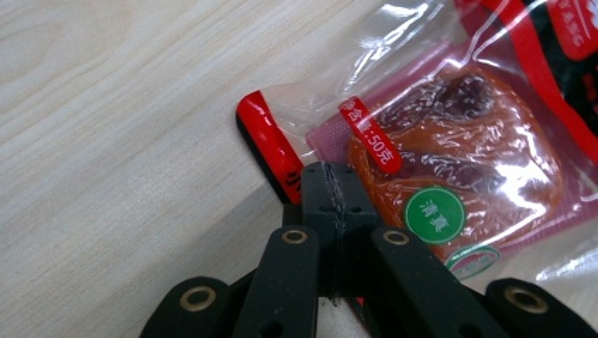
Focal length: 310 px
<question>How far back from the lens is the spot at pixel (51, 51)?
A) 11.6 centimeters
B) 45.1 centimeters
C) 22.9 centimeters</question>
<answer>A) 11.6 centimeters</answer>
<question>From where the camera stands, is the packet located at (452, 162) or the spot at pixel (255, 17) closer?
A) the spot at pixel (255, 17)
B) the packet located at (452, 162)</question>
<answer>B) the packet located at (452, 162)</answer>
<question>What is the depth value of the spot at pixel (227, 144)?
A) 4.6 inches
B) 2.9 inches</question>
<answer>A) 4.6 inches</answer>
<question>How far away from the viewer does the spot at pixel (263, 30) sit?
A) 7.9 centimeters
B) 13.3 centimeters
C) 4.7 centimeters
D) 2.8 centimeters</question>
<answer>B) 13.3 centimeters</answer>
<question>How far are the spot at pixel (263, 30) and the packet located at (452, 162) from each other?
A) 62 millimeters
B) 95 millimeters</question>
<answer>B) 95 millimeters</answer>
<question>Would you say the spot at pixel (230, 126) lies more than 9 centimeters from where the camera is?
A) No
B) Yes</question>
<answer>B) Yes</answer>
